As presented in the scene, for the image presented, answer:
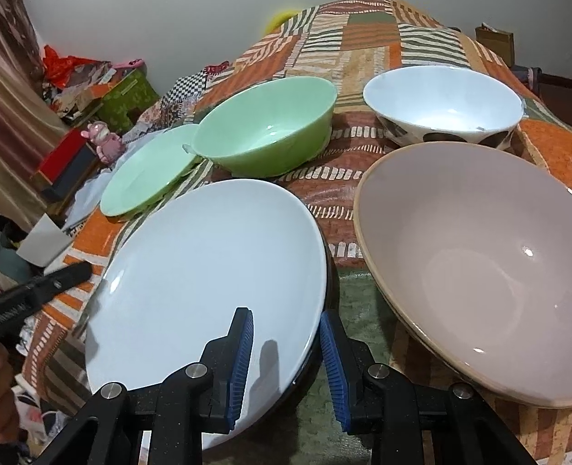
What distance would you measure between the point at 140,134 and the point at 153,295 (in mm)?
1054

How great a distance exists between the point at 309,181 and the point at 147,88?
185.5 cm

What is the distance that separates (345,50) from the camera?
43.7 centimetres

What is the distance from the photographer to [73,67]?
1342 millimetres

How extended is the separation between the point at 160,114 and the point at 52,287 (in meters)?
1.08

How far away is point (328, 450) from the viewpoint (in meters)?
0.09

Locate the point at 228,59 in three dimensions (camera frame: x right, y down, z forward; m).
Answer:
(-0.345, -1.061, 1.470)

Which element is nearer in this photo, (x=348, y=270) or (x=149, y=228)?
(x=348, y=270)

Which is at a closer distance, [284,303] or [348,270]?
[284,303]

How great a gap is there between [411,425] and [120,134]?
5.849 feet

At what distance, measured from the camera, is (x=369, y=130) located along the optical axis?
0.25 m

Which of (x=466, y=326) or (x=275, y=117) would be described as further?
(x=275, y=117)

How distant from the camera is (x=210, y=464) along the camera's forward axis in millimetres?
107

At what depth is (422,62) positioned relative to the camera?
0.36m

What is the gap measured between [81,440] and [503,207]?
0.709 feet

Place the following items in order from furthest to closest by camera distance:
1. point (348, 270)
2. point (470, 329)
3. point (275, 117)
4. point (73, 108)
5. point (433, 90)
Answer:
point (73, 108) > point (275, 117) > point (433, 90) > point (348, 270) > point (470, 329)

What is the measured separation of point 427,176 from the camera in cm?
14.5

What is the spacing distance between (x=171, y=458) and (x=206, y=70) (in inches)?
47.13

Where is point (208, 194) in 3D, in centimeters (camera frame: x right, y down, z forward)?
(-5.2, -2.6, 18.3)

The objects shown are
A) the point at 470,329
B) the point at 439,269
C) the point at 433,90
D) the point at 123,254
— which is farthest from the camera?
the point at 433,90

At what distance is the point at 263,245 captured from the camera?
15.6 centimetres

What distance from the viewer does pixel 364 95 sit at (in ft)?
0.71

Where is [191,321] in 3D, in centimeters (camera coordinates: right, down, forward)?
(-5.3, 4.9, 14.5)
